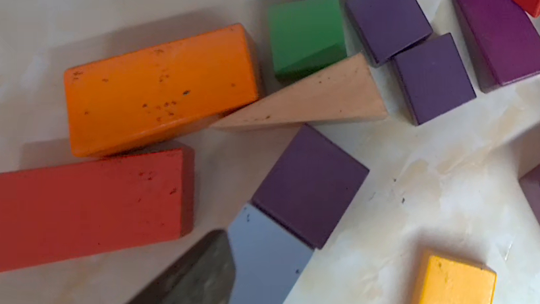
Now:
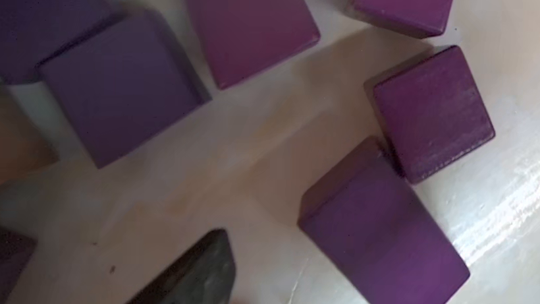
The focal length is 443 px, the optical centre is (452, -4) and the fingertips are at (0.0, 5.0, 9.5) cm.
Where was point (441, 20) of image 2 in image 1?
out of view
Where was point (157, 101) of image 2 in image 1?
[453, 88]
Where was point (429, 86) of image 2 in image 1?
out of view
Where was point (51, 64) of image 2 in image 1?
[401, 55]
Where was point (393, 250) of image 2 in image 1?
out of view
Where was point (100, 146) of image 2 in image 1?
[422, 110]
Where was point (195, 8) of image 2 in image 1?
[472, 37]
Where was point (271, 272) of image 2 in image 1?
[496, 230]
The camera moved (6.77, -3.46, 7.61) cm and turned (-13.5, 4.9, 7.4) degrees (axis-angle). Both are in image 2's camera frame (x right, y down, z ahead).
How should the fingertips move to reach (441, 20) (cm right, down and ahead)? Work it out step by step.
In image 1: out of view, so can't triangulate
Depth by eye ≈ 13.4 cm
Right of the camera = (x - centre x) · depth / focal length = (441 - 452) · 13.4 / 443 = -0.3 cm
Down from the camera = (y - centre y) · depth / focal length = (20 - (-4)) · 13.4 / 443 = 0.7 cm
Offset = (right, down, depth) - fingertips = (-0.3, 0.7, 13.4) - (0.0, 5.0, 9.5) = (-0.3, -4.3, 3.9) cm
Between the fingers? no
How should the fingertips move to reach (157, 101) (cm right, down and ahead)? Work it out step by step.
In image 1: (453, 88)
Lens distortion: small
Corrected for the turn = (453, 88) rotated by (13.5, -4.9, -7.4) degrees = (420, -16)
Parallax in x = 420 - 157 = 263 px
Pixels from centre = 420 - 452 = -32 px
Depth = (focal length · move right - pixels from centre · move ahead) / parallax = (443 · 6.77 - (-32) · 7.61) / 263 = (2999.11 - (-243.52)) / 263 = 3242.63 / 263 = 12.3 cm
Right of the camera ≈ -8.2 cm
Down from the camera ≈ 2.7 cm
Offset = (right, down, depth) - fingertips = (-8.2, 2.7, 12.3) - (0.0, 5.0, 9.5) = (-8.2, -2.3, 2.8) cm
Between the fingers? no
